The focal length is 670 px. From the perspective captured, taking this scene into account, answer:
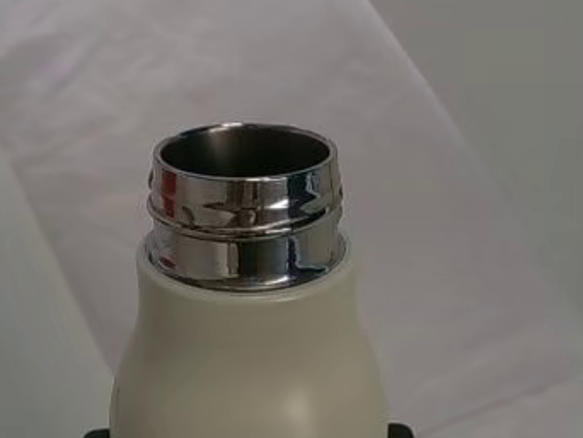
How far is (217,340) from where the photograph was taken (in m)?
0.138

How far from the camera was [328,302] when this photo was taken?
0.470 feet

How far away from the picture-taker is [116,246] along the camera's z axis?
1.813 feet

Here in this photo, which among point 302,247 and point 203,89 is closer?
point 302,247

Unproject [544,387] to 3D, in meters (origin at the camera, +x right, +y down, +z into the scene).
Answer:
(0.175, 0.118, 0.484)

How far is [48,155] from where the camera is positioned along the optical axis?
575mm

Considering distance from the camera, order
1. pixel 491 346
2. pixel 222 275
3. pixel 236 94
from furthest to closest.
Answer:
1. pixel 236 94
2. pixel 491 346
3. pixel 222 275

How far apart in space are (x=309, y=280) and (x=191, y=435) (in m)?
0.042

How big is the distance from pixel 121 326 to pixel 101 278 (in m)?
0.044

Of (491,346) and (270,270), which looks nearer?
(270,270)

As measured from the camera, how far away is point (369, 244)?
1.702ft

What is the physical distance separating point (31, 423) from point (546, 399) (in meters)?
0.344

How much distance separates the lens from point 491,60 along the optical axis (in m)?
0.793

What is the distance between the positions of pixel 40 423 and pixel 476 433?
0.300m

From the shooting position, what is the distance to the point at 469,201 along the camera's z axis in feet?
1.684

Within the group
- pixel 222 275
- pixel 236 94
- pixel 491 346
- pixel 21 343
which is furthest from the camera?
pixel 236 94

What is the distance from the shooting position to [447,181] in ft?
1.699

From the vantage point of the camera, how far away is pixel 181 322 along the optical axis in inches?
5.48

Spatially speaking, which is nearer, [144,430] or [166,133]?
[144,430]

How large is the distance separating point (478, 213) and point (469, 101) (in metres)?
0.322

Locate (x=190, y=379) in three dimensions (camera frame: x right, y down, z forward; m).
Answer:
(-0.022, 0.034, 0.141)

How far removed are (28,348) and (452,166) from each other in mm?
329

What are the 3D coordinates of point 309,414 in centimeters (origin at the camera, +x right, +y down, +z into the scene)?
(0.4, 4.2, 14.3)
